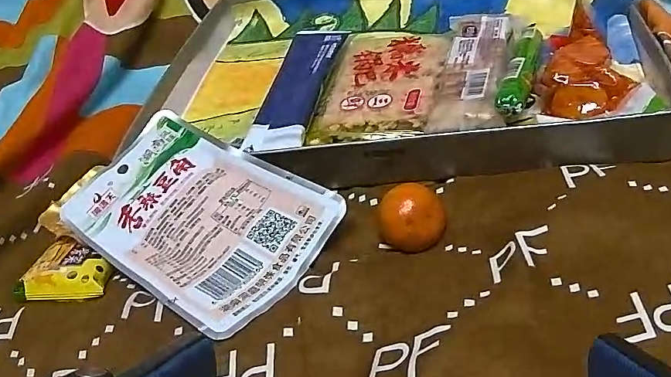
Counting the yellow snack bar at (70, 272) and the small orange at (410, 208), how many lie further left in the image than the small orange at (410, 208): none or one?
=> one
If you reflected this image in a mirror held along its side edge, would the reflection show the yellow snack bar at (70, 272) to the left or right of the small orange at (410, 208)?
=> right
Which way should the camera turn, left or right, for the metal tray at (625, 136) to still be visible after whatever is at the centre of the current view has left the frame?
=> right
